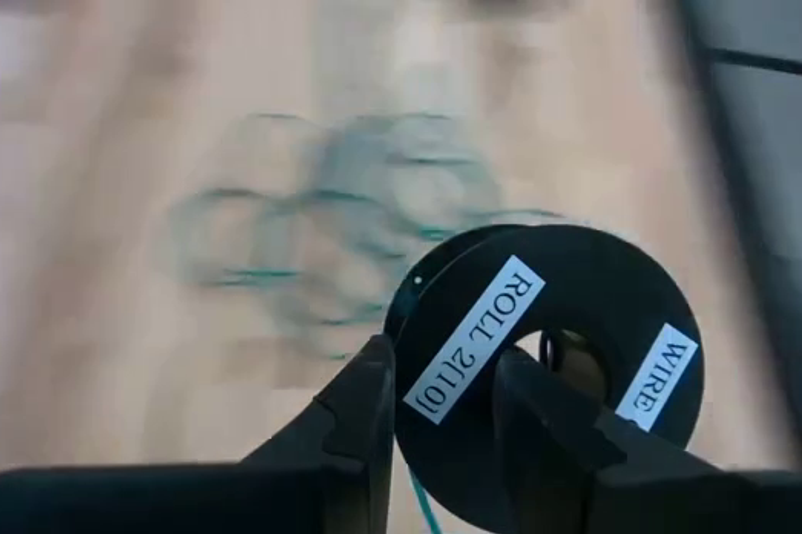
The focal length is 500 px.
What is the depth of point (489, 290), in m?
0.10
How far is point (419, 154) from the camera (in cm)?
40.3
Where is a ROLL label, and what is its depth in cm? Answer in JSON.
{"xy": [514, 287], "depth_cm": 10.4}
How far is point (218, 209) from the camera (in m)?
0.35
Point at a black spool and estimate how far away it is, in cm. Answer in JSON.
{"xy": [611, 296], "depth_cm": 10.7}
